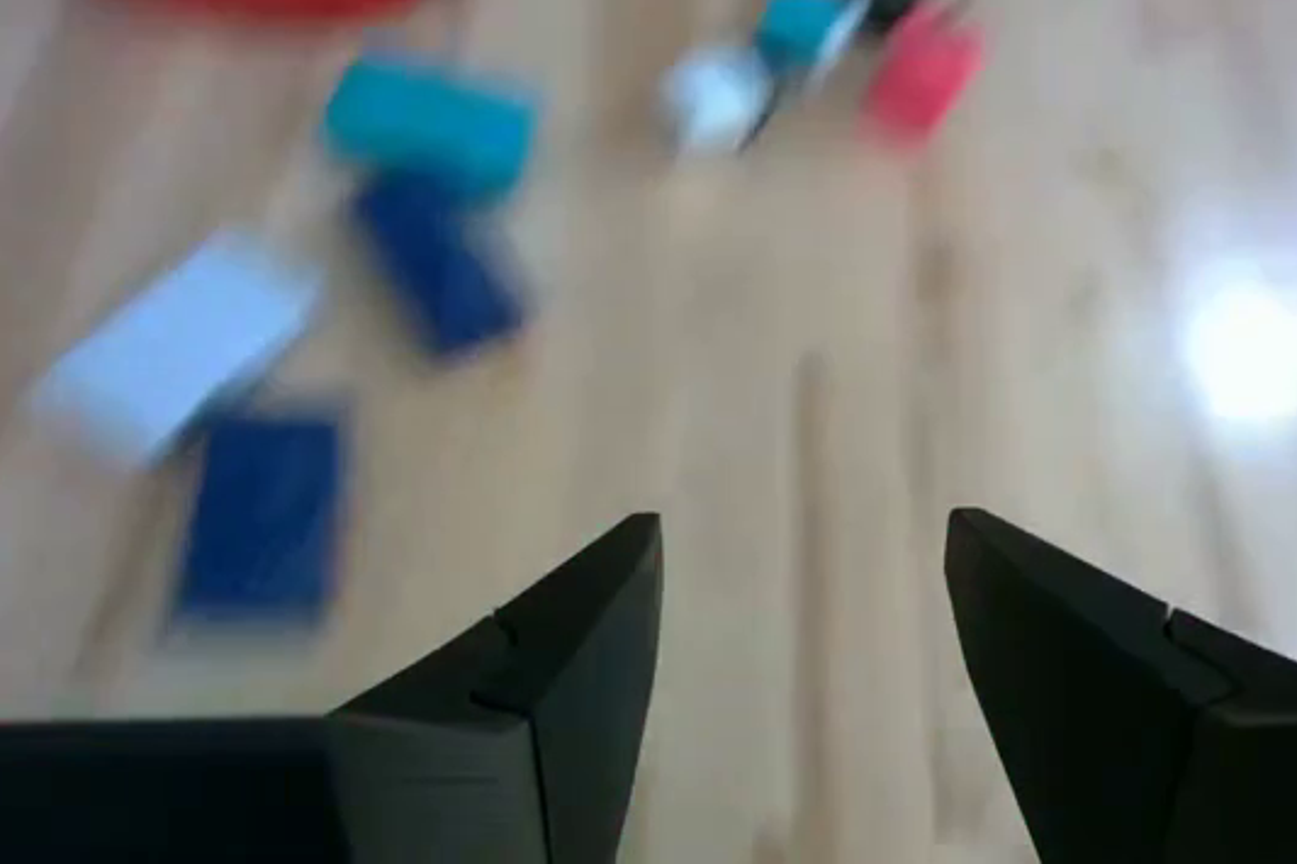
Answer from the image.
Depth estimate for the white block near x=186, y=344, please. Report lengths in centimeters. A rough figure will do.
22
